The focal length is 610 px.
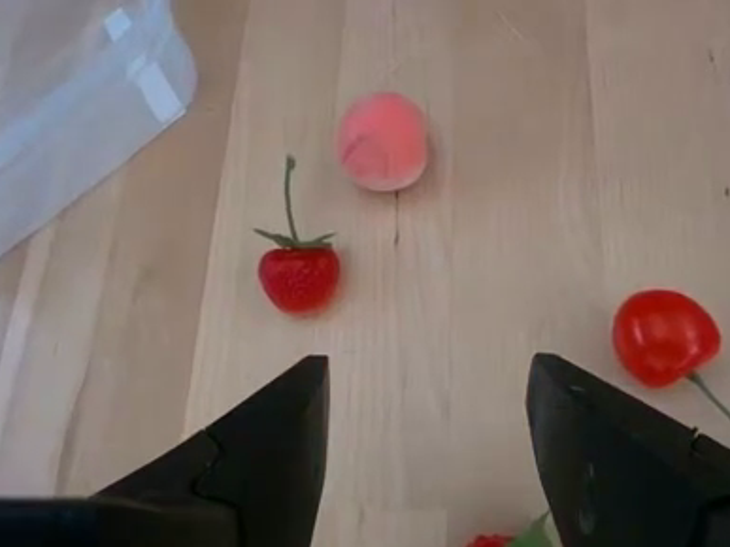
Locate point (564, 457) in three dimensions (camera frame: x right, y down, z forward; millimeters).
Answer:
(30, 27, 89)

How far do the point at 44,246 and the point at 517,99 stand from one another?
0.203 metres

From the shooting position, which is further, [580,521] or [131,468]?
[131,468]

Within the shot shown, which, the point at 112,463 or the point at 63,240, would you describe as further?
the point at 63,240

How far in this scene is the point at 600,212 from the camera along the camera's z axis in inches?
7.40

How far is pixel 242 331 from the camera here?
0.216 metres

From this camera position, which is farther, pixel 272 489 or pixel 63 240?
pixel 63 240

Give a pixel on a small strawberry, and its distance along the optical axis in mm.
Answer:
[300,276], 199 mm

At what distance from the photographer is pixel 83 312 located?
9.59 inches

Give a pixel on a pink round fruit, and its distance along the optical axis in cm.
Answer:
(385,140), 19.8 cm

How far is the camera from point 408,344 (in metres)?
0.194

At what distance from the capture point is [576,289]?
182 mm

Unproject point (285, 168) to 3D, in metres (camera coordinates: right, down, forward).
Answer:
(-0.030, -0.040, 0.233)

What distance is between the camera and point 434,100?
22.2 cm

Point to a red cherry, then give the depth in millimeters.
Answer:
(664,336), 152 millimeters

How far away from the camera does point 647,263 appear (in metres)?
0.178

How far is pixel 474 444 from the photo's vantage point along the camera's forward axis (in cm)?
17.7

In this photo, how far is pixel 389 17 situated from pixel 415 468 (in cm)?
17.1

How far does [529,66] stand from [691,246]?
0.276 ft

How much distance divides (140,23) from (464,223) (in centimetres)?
13.1
